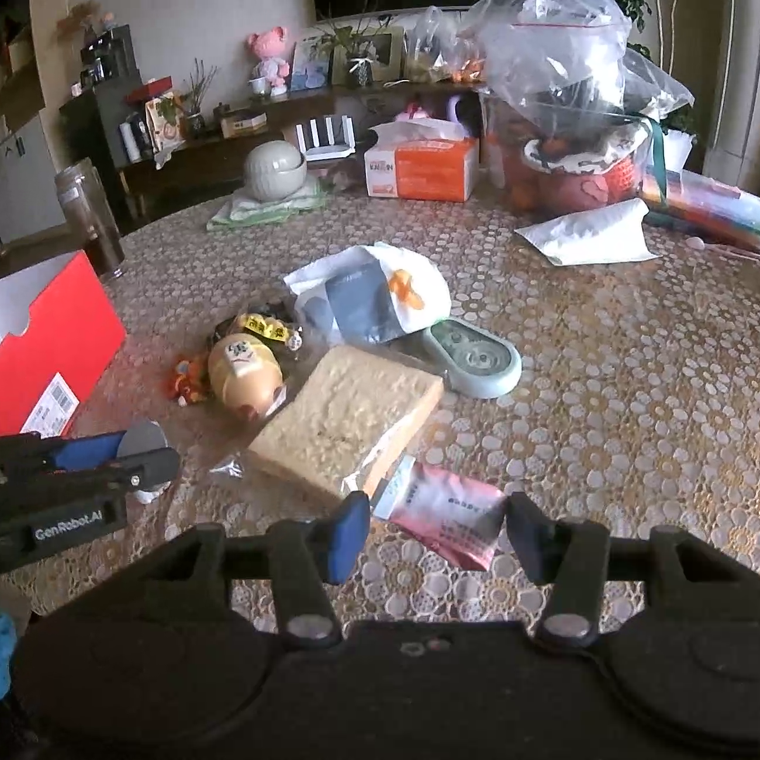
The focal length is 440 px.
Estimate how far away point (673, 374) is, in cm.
30.1
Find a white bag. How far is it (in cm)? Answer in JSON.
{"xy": [363, 294], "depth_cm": 30.6}
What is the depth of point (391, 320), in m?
0.306
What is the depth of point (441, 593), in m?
0.205
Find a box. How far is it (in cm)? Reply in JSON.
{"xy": [421, 170], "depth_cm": 48.1}
